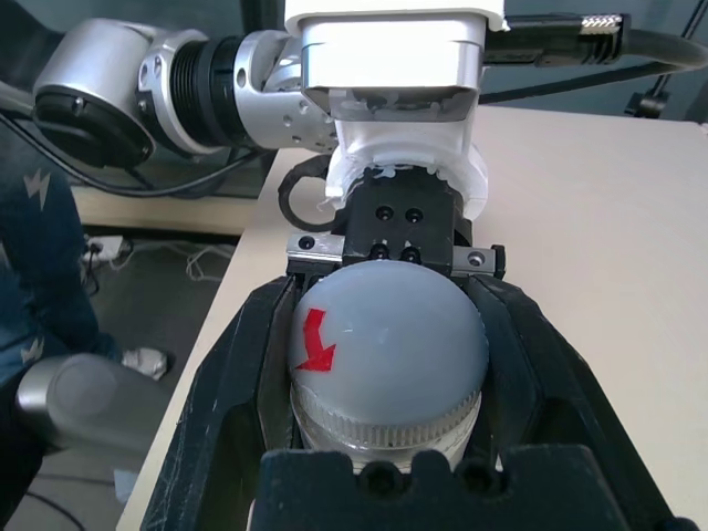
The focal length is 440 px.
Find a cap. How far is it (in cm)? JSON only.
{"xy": [382, 353], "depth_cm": 9.9}
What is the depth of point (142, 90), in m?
0.277
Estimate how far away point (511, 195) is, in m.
0.519
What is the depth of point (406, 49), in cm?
12.3
